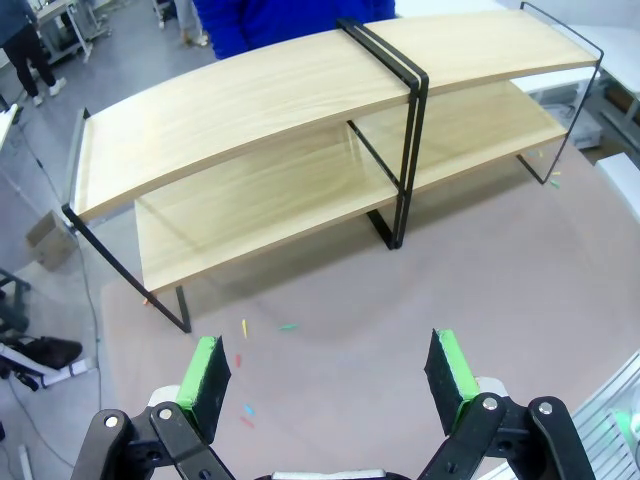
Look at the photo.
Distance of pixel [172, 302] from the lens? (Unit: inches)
approximately 25.4 in
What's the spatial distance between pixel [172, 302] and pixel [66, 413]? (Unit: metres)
approximately 1.327 m
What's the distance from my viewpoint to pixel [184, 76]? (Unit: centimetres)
approximately 44.1 cm
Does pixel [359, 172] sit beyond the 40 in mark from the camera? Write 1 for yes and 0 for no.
0
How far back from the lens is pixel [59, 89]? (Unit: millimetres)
approximately 2898 mm
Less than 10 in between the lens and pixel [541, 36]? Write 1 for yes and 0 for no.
0
